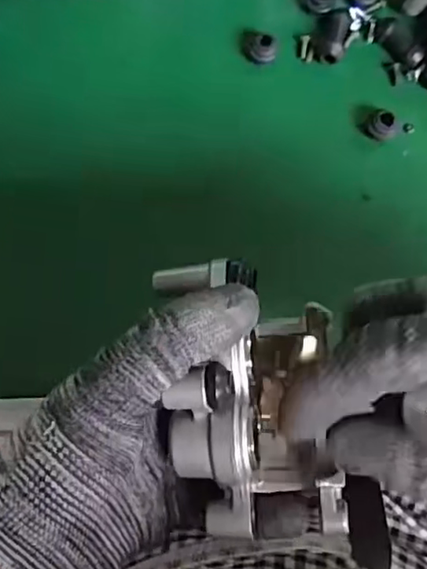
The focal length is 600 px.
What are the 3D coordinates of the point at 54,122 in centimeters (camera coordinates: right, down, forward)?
(-10.2, -10.4, 39.0)

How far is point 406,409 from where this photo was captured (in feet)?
0.63

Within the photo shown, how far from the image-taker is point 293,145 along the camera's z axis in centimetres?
37.8

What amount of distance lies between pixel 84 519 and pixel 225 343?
0.07 m

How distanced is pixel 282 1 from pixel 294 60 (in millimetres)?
41

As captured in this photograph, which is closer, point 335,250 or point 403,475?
point 403,475

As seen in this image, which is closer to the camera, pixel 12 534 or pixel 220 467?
pixel 12 534

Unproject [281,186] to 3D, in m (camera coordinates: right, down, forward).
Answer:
(0.042, -0.060, 0.380)

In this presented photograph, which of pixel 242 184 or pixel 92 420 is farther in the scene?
pixel 242 184

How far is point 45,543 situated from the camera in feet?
0.61

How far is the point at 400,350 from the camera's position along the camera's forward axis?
0.604ft

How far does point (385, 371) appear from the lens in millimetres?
187

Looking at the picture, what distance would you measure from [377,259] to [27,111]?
0.24 m

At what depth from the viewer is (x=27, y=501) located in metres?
0.18

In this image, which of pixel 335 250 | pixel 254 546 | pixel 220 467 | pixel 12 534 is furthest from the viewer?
pixel 335 250

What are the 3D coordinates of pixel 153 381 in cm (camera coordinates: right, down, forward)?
(-2.0, 3.2, 19.3)

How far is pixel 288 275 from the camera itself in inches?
14.83

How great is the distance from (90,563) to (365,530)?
0.643 ft

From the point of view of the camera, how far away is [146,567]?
0.33 m

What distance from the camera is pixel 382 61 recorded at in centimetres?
37.6

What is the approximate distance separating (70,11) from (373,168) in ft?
0.69

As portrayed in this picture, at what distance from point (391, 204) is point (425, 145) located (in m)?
0.04

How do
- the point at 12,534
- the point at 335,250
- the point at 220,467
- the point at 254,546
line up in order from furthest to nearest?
the point at 335,250, the point at 254,546, the point at 220,467, the point at 12,534
